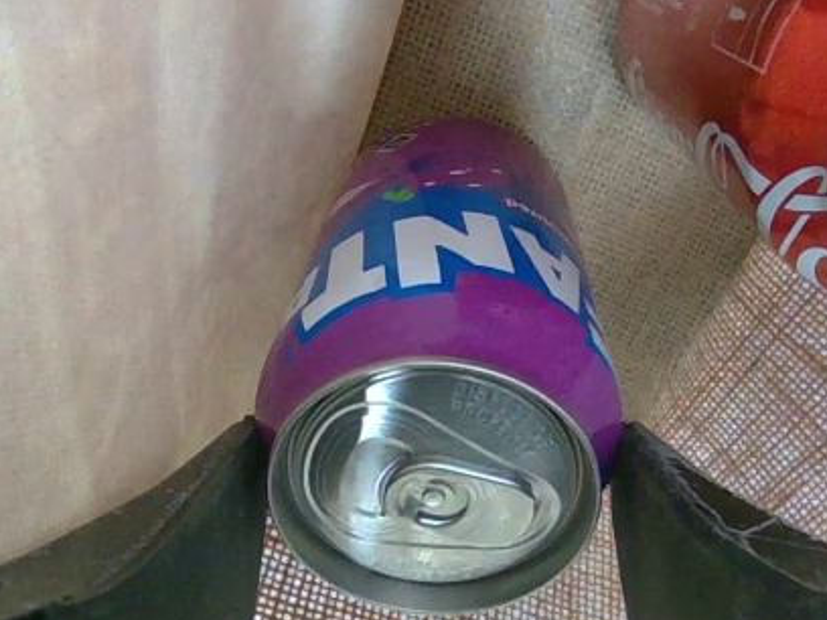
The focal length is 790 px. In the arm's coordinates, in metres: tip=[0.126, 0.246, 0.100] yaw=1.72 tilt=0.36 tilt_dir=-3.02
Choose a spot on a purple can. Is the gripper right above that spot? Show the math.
Purple can: pixel (440, 396)
Going straight down, the gripper lands at: (440, 446)
Gap right in the image ~ 0.000 m
Gap up in the image ~ 0.026 m
Image right, in the arm's axes = (cos(yaw), sin(yaw)) = (cos(1.72), sin(1.72)) = (-0.149, 0.989)
Image up, in the arm's axes = (-sin(yaw), cos(yaw)) = (-0.989, -0.149)
Move = gap right * image right + gap up * image up = 0.000 * (-0.149, 0.989) + 0.026 * (-0.989, -0.149) = (-0.026, -0.004) m
Target = tip + move = (0.126, 0.246) + (-0.026, -0.004) = (0.100, 0.242) m
Distance to move = sqrt((-0.026)**2 + (-0.004)**2) = 0.026 m
Lined up (within 0.02 m)? 0.026 >= 0.02, so no
